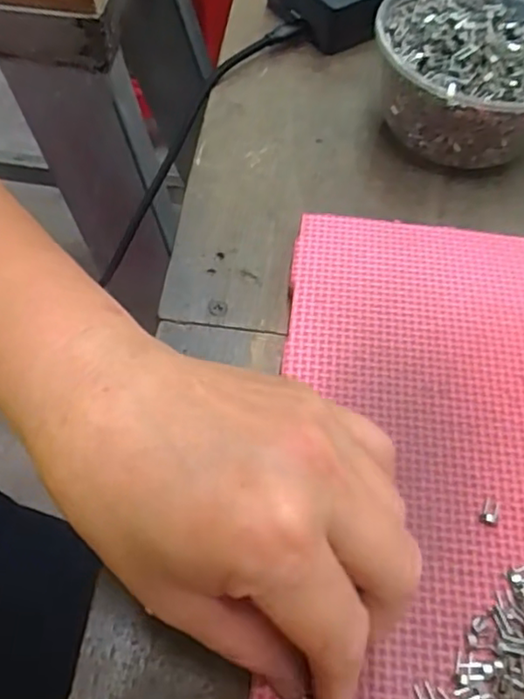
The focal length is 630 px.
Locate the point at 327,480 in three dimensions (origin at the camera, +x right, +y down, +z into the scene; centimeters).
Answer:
(1.7, 3.4, 16.4)

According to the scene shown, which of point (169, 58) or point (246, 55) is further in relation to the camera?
point (169, 58)

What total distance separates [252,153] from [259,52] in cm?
8.8

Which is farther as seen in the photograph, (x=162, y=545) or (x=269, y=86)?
(x=269, y=86)

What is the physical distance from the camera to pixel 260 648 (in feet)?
0.607

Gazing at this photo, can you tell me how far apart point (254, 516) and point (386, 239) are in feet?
0.637

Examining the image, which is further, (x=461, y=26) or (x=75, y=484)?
(x=461, y=26)

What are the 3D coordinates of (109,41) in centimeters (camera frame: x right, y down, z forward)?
(-13.1, -26.5, 53.5)

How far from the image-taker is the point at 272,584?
0.153m

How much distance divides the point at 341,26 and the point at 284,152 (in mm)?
110

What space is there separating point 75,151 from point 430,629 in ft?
1.828

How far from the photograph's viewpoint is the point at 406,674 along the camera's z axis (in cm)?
20.9

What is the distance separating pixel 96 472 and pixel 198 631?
0.187 feet

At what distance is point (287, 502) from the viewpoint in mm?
153

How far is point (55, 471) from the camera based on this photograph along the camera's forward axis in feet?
0.571

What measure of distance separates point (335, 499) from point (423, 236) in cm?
18.6

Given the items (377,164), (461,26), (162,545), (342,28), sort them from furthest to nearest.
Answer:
(342,28)
(377,164)
(461,26)
(162,545)

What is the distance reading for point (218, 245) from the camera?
318 millimetres

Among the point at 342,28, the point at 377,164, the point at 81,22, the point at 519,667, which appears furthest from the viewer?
the point at 81,22

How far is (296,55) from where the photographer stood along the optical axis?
0.404 m

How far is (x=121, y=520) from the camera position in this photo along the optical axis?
16.4 centimetres

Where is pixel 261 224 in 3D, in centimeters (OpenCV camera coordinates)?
(0.0, -6.6, 32.7)

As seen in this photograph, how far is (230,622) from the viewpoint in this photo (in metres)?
0.180
